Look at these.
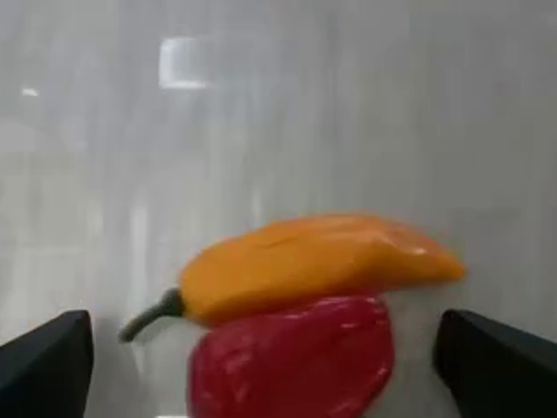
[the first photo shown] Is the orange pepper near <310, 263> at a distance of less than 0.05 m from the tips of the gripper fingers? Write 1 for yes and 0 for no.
1

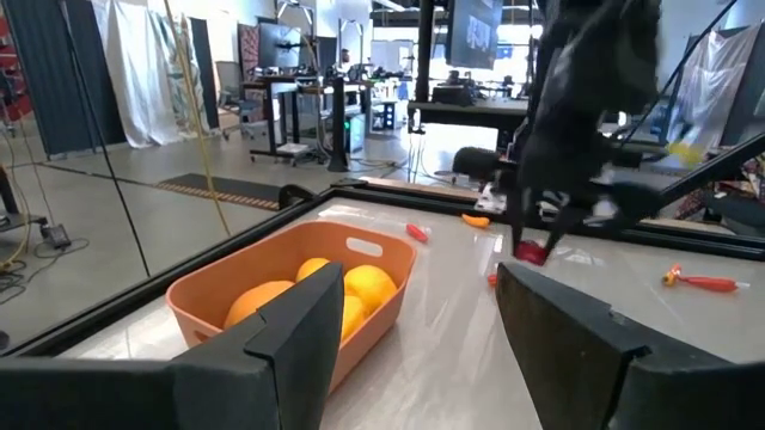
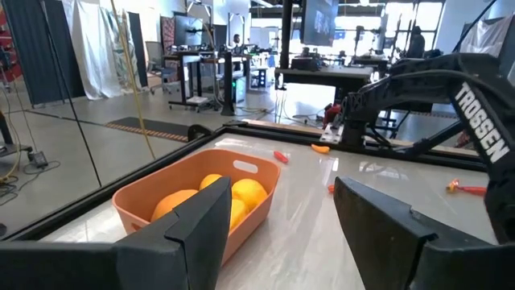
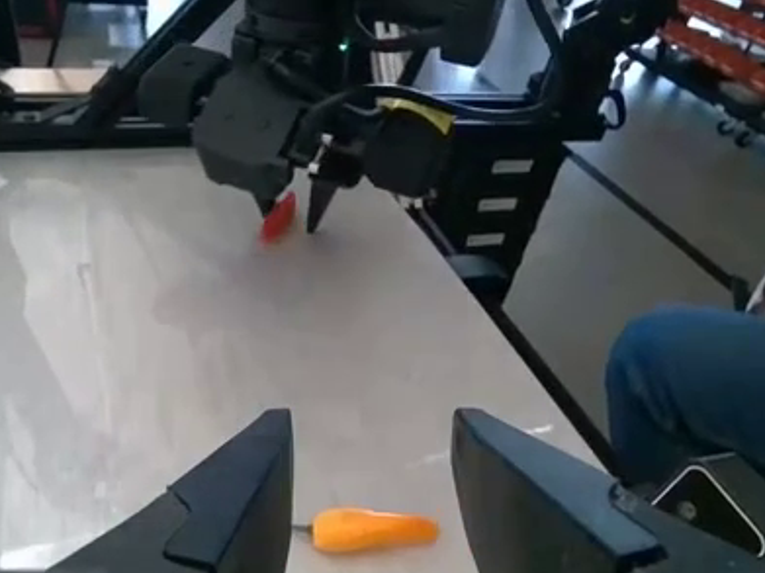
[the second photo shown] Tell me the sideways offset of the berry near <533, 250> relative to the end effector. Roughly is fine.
right by 0.14 m

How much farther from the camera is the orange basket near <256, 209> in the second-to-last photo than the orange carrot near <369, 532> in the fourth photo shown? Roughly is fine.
0.08 m

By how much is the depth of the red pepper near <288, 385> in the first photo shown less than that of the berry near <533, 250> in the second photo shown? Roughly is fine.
0.31 m

